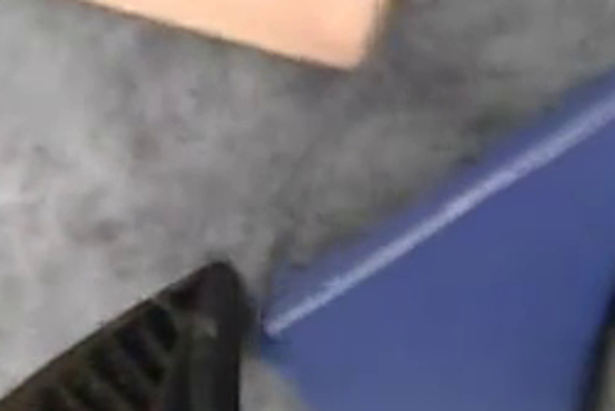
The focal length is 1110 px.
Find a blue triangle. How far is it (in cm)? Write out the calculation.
Pixel: (434, 338)
Endpoints: (317, 259), (595, 336)
Apparent size = √((595 − 317)² + (336 − 259)²) = 288 px
Physical size ≈ 2.9 cm
Depth = focal length × physical size ÷ apparent size = 1110 × 2.9 ÷ 288 = 11.2 cm
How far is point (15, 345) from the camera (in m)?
0.125
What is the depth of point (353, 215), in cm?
11.8
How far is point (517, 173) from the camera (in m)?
0.109
